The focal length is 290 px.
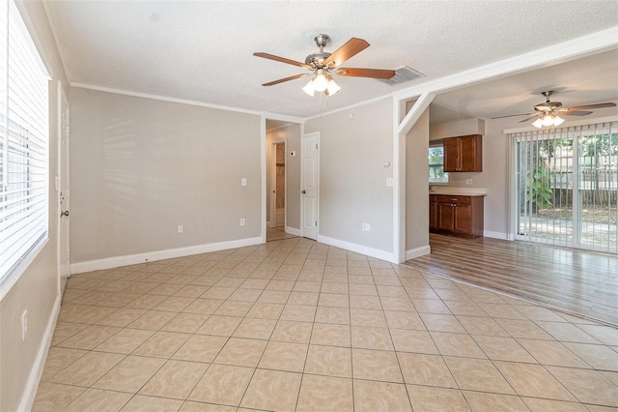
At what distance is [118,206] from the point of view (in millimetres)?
3926

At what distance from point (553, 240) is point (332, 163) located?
4.37 m

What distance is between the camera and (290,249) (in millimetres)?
4992

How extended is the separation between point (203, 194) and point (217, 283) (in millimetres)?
1835

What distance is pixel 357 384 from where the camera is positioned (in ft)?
5.54

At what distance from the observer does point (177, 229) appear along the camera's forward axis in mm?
4430

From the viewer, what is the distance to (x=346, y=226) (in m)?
4.99

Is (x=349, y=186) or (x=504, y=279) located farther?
(x=349, y=186)

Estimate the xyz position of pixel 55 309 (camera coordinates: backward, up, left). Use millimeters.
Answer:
(-2432, -867, 2137)

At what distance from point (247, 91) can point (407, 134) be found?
2.35 metres

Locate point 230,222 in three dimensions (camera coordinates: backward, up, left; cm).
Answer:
(-497, -29, 136)

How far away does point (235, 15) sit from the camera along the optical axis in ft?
7.13

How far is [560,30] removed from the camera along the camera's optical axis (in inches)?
93.4

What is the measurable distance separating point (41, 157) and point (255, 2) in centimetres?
188

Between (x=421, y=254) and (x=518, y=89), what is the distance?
8.75 ft

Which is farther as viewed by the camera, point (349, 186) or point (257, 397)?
point (349, 186)

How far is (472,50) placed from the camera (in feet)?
8.98

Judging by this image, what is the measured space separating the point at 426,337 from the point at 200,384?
5.30 ft

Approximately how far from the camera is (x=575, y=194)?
5105 mm

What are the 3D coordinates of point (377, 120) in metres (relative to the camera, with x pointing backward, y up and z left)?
(-4.35, 1.29, -1.03)

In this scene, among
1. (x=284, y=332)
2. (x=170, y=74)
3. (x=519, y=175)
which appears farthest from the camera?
(x=519, y=175)

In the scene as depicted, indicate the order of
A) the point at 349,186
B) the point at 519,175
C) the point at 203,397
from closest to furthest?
the point at 203,397 → the point at 349,186 → the point at 519,175

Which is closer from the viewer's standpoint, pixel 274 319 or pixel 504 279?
pixel 274 319
